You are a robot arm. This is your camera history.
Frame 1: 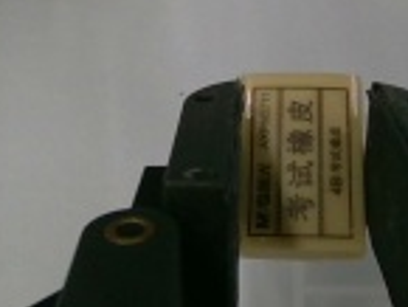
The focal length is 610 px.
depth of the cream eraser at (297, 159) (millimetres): 91
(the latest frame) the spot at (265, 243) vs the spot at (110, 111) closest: spot at (265, 243)
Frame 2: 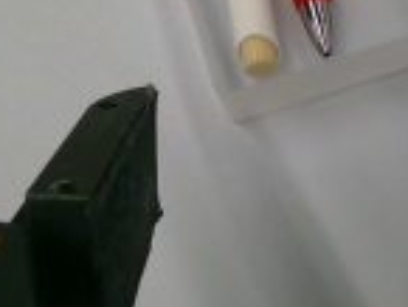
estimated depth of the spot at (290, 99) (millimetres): 171
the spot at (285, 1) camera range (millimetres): 182
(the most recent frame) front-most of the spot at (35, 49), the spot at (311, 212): spot at (311, 212)
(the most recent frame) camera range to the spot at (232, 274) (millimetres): 160
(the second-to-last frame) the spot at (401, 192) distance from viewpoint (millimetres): 75
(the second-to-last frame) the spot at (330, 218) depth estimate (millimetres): 88
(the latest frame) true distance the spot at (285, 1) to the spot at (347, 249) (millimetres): 76
